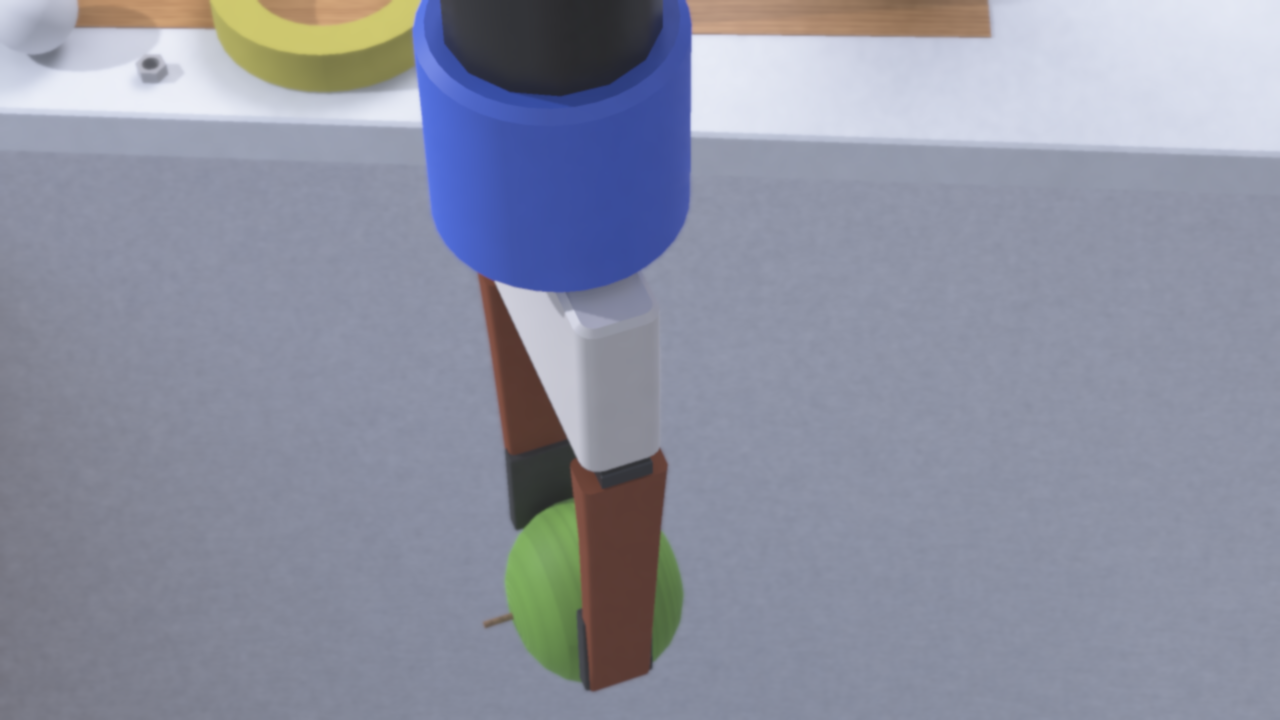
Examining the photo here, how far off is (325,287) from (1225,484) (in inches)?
32.69

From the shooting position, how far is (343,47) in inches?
45.93

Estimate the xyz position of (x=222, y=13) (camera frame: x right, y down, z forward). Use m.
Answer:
(-0.194, -0.161, 1.182)

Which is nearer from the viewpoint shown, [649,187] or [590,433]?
[649,187]

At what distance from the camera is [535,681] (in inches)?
81.93

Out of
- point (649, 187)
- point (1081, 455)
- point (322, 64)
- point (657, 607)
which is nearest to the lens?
point (649, 187)

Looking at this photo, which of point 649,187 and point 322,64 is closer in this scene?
point 649,187

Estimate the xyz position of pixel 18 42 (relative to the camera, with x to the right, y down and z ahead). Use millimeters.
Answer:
(-287, -147, 1178)

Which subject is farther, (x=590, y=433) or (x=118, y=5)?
(x=118, y=5)

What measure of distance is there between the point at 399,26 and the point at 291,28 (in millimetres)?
50

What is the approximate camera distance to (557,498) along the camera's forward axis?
2.837ft

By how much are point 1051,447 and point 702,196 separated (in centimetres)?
42.8

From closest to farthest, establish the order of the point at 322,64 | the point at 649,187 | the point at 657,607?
1. the point at 649,187
2. the point at 657,607
3. the point at 322,64

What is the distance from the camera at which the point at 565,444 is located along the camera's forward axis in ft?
2.772

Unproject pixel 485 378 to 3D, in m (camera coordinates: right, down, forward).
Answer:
(-0.139, 0.017, 2.286)

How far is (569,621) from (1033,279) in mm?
1583

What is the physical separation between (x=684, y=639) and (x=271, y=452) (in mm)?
411

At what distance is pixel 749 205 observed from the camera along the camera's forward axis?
2417 mm

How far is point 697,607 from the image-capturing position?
2.126m

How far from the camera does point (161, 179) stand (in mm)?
2448

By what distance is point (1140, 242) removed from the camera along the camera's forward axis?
2381mm

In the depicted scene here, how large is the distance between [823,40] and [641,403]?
52.9 cm

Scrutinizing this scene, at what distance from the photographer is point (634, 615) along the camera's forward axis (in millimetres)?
796
